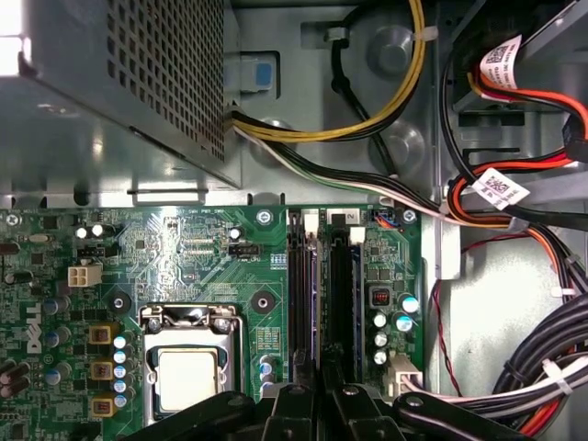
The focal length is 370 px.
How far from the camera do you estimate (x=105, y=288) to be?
7.39 inches

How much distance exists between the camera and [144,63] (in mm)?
79

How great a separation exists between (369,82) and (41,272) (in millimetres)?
200

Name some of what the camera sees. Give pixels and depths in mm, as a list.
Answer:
- processor socket [188,377]: 180 mm

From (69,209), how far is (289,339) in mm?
132

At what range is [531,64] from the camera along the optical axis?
5.07 inches

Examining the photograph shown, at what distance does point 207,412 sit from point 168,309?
100mm

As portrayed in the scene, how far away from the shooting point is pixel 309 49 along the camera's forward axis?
195 mm

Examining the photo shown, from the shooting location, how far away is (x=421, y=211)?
18.3 centimetres

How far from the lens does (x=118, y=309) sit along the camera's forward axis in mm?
187

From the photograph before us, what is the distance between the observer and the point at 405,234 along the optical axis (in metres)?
0.18

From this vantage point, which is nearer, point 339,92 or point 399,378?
point 399,378

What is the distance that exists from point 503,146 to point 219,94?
14.4 centimetres

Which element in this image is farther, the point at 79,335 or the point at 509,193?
the point at 79,335

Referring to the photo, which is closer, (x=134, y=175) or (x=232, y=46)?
(x=134, y=175)

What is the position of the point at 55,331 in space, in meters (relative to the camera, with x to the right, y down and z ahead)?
(-0.123, 0.055, 0.187)

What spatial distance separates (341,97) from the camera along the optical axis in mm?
194

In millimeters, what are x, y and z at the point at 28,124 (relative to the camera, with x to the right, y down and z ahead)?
(-49, -19, 67)
